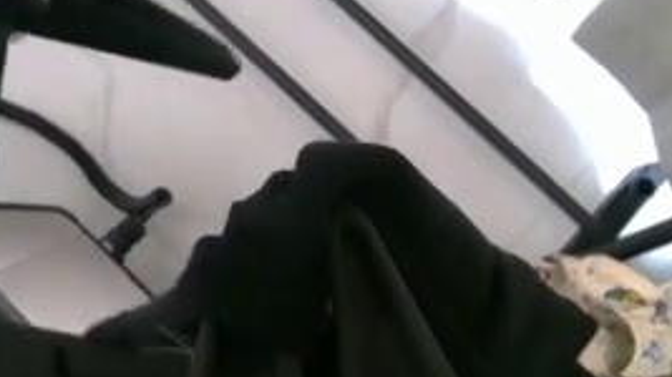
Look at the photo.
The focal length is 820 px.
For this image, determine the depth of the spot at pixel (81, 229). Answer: Maybe 28.7 in.
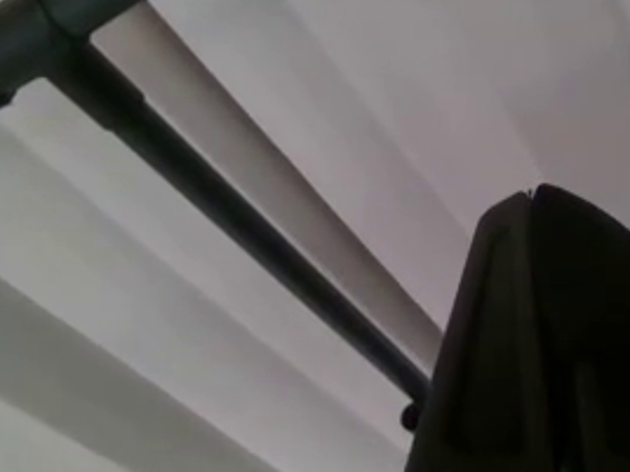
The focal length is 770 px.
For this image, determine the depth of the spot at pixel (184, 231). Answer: Maybe 34.2 in.
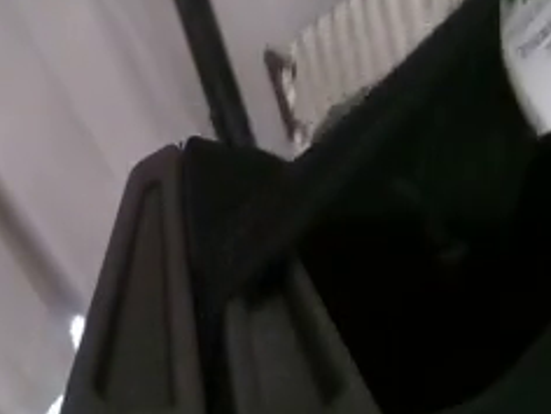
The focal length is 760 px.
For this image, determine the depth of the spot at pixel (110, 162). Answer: Maybe 45.0 in.
